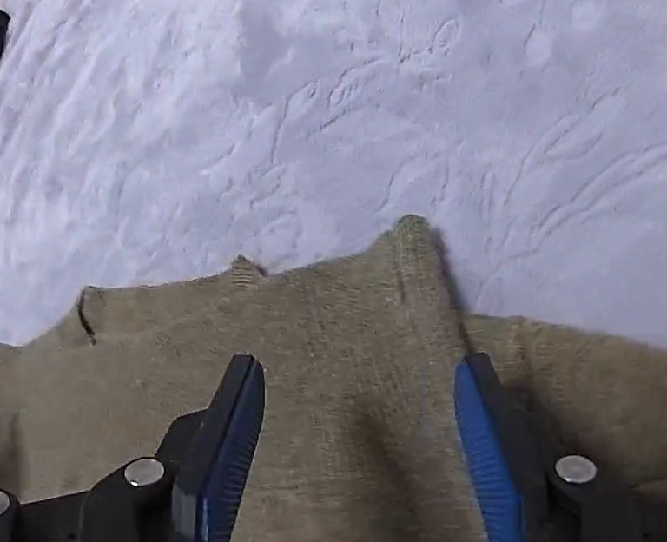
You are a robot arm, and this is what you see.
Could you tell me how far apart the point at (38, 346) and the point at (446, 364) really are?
It comes to 10.7 inches.
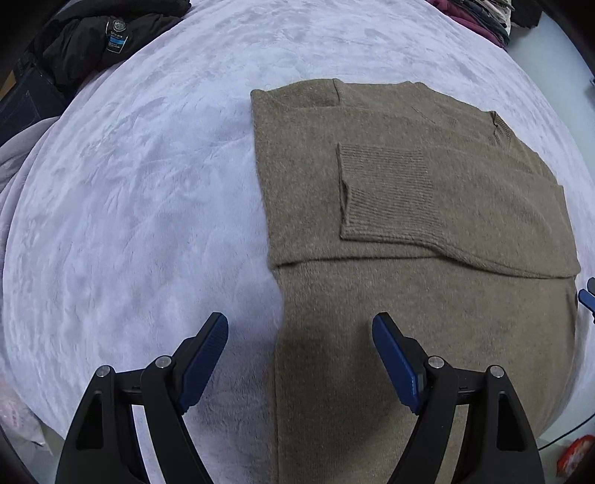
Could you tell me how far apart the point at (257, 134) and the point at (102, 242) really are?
It comes to 6.8 inches.
